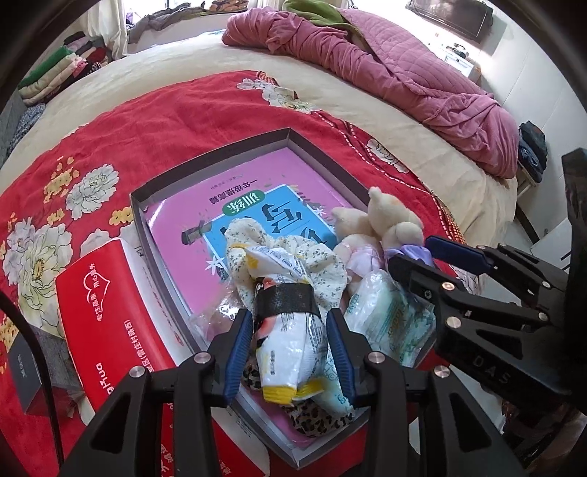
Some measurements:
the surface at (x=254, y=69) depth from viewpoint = 49 centimetres.
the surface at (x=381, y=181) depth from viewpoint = 29 centimetres.
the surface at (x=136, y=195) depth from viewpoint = 20 centimetres.
